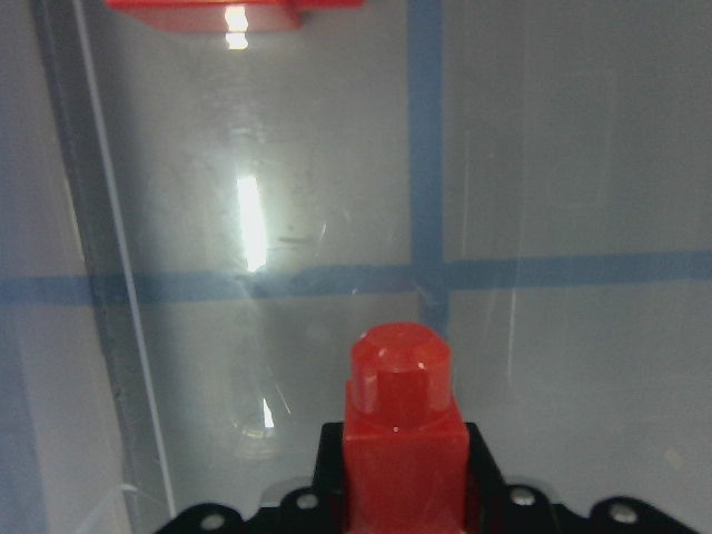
How far away does the red block located at (404,446) sit from the point where this was shot? Reply in plain English. -> The depth is 131 mm.
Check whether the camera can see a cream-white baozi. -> no
